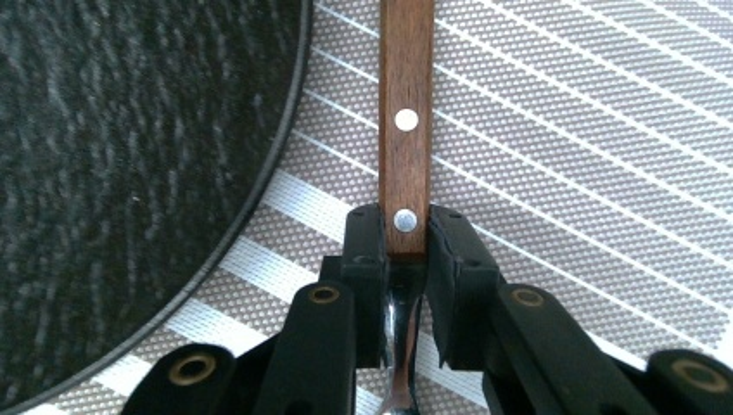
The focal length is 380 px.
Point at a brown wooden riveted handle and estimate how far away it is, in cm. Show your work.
Position in the image: (407, 104)
Endpoints: (379, 127), (429, 128)
Size in the image = sqrt((429 - 379)**2 + (128 - 127)**2) = 50 px
Physical size ~ 1.2 cm
Depth = focal length * physical size / size in the image = 380 * 1.2 / 50 = 9.1 cm
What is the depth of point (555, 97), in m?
0.115
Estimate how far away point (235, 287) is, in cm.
11.1
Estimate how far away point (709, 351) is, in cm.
11.1
